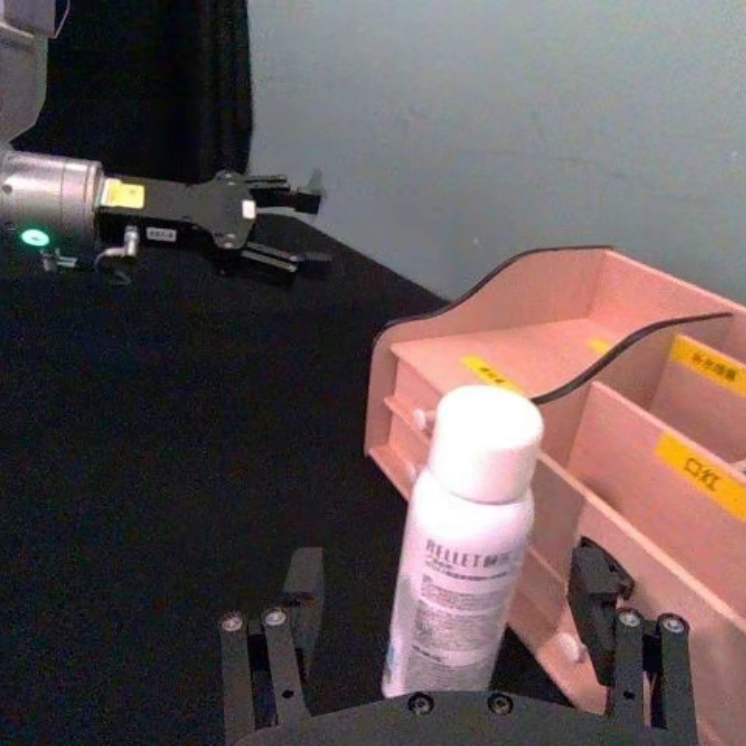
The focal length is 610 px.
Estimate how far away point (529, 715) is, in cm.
10.1
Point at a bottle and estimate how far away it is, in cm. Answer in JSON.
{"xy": [470, 521], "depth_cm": 19.7}
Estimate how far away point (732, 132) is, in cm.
42.7
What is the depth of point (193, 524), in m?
0.339
